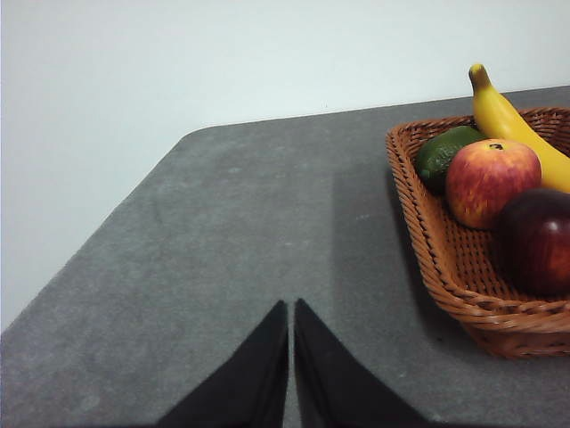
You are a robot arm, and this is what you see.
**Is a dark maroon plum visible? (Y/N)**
Y

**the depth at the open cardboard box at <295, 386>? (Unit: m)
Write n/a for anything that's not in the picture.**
n/a

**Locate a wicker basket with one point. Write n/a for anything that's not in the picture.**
<436, 259>

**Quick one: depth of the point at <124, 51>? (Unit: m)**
In camera coordinates, the point at <124, 51> has a depth of 0.701 meters.

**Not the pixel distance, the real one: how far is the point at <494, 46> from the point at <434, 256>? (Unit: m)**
A straight line from the point at <494, 46> to the point at <434, 256> would be 0.555 meters long.

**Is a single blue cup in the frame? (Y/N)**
N

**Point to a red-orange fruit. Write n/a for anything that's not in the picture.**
<490, 181>

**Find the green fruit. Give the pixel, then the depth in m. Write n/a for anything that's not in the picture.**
<447, 154>, 0.370 meters

